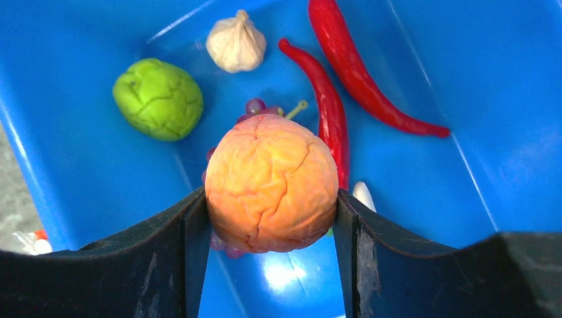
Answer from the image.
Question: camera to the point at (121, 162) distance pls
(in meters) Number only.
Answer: 0.225

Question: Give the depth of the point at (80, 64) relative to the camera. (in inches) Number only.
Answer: 8.8

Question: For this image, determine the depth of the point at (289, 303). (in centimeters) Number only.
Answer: 27.4

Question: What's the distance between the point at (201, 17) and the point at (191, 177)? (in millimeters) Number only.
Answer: 154

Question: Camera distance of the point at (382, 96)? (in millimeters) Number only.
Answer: 233

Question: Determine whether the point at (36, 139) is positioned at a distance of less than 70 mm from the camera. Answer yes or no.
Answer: No.

